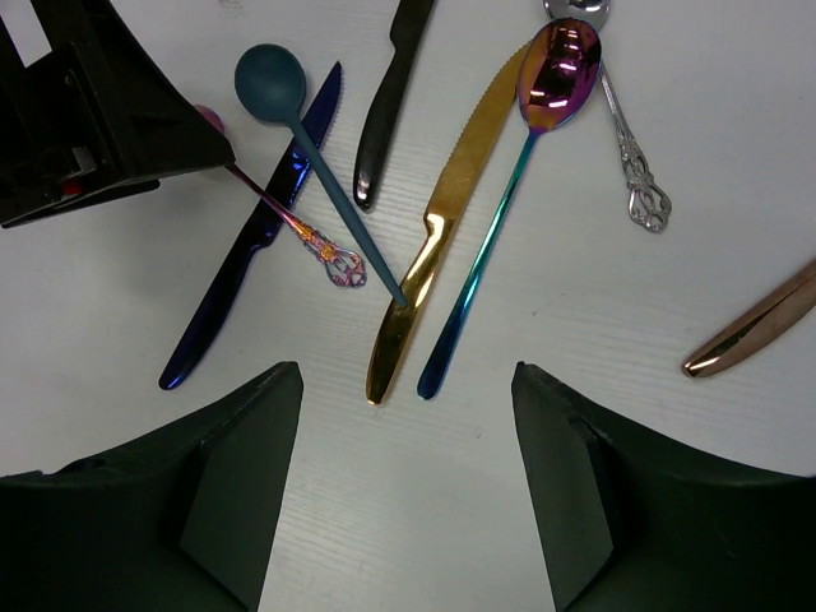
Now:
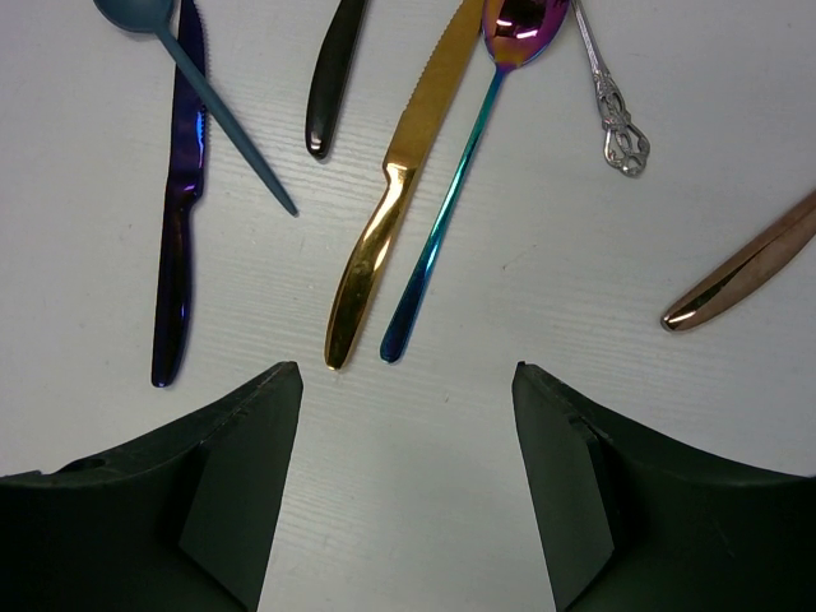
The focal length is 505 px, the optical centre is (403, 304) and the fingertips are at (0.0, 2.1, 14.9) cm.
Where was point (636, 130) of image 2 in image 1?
[659, 190]
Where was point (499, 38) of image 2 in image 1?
[532, 106]
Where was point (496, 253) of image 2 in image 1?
[527, 300]
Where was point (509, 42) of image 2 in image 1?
[541, 109]
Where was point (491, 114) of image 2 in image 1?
[524, 172]
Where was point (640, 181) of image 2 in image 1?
[663, 237]
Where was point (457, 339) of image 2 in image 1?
[489, 380]
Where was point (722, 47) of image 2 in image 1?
[739, 117]
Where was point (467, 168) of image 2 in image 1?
[501, 221]
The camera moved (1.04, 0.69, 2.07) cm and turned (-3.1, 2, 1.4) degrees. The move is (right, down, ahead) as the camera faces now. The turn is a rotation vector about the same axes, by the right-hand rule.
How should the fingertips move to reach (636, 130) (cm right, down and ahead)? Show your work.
Same point in image 1: (659, 190)
Lens distortion: small
With the camera's turn undone = (659, 190) rotated by (3.1, -2, -1.4) degrees = (637, 157)
Parallax in y = 157 - 130 = 27 px
Pixels from centre = 157 - 304 = -147 px
Depth = (focal length * move down - pixels from centre * move ahead) / parallax = (505 * 0.69 - (-147) * 2.07) / 27 = (348.45 - (-304.29)) / 27 = 652.74 / 27 = 24.2 cm
Right of the camera ≈ 11.3 cm
Down from the camera ≈ -8.4 cm
Offset = (right, down, depth) - fingertips = (11.3, -8.4, 24.2) - (0.0, 2.1, 14.9) = (11.3, -10.5, 9.3) cm
Would closing now pinch that exact spot? no
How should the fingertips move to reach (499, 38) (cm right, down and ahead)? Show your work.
Same point in image 1: (532, 106)
Lens distortion: small
With the camera's turn undone = (532, 106) rotated by (3.1, -2, -1.4) degrees = (511, 73)
Parallax in y = 73 - 38 = 35 px
Pixels from centre = 73 - 304 = -231 px
Depth = (focal length * move down - pixels from centre * move ahead) / parallax = (505 * 0.69 - (-231) * 2.07) / 35 = (348.45 - (-478.17)) / 35 = 826.62 / 35 = 23.6 cm
Right of the camera = (x - centre x) * depth / focal length = (499 - 403) * 23.6 / 505 = 4.5 cm
Down from the camera = (y - centre y) * depth / focal length = (38 - 304) * 23.6 / 505 = -12.4 cm
Offset = (right, down, depth) - fingertips = (4.5, -12.4, 23.6) - (0.0, 2.1, 14.9) = (4.5, -14.5, 8.7) cm
Would closing now pinch that exact spot? no
